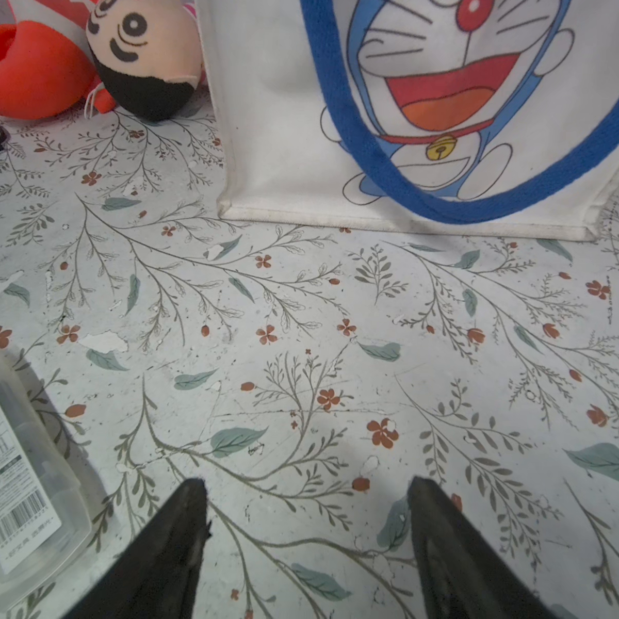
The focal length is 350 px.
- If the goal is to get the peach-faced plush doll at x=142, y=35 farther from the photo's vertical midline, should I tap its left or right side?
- Right.
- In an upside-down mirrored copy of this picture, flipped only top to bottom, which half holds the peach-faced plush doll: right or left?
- Left.
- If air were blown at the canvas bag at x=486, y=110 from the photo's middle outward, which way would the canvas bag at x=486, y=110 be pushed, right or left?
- Right.
